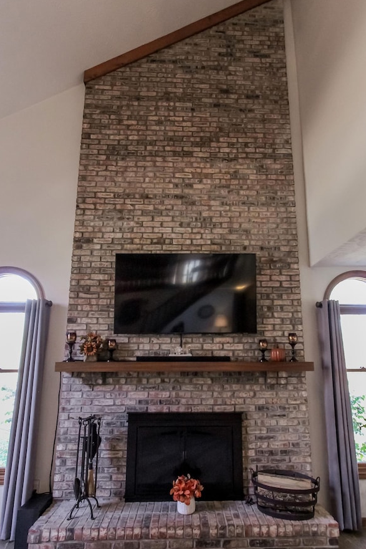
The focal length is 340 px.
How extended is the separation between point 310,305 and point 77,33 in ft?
12.4

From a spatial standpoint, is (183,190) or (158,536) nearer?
(158,536)

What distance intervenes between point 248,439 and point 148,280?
183cm

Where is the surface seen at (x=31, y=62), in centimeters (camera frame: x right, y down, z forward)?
(-158, -221, 365)

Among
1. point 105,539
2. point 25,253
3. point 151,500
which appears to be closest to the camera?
point 105,539

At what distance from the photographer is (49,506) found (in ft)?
9.65

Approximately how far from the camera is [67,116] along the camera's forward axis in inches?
160

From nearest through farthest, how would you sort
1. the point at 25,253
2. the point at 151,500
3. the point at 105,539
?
the point at 105,539 → the point at 151,500 → the point at 25,253

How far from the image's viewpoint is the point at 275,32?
14.4 ft

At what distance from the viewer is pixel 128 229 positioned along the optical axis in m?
3.72

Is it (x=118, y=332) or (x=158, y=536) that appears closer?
(x=158, y=536)

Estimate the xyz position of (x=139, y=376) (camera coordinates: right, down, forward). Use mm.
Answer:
(-427, 997, 3354)

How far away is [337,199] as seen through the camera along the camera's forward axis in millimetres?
3215

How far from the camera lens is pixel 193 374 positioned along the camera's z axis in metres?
3.36

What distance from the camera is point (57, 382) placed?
11.2ft

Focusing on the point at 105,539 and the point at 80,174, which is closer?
the point at 105,539

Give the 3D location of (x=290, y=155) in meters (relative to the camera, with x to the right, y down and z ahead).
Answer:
(1.24, -1.38, 4.00)

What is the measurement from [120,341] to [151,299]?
530mm

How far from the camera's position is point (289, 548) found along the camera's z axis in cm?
265

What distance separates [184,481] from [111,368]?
1137 millimetres

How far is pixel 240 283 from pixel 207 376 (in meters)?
1.00

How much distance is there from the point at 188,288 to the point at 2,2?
3.05m

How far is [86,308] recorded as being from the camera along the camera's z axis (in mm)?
3512
